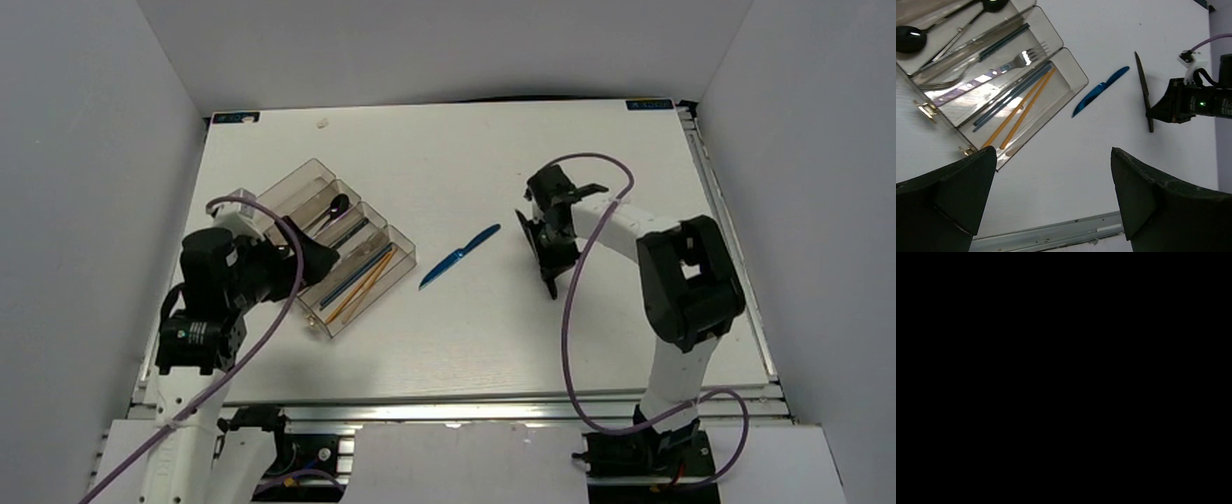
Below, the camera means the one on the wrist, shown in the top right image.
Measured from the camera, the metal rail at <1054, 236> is 390 millimetres away.
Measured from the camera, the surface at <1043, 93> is 395 millimetres away.
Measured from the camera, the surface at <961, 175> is 99 millimetres away.
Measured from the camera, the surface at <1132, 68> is 528 millimetres away.
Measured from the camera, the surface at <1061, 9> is 430 millimetres away.
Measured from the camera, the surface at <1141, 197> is 90 millimetres away.
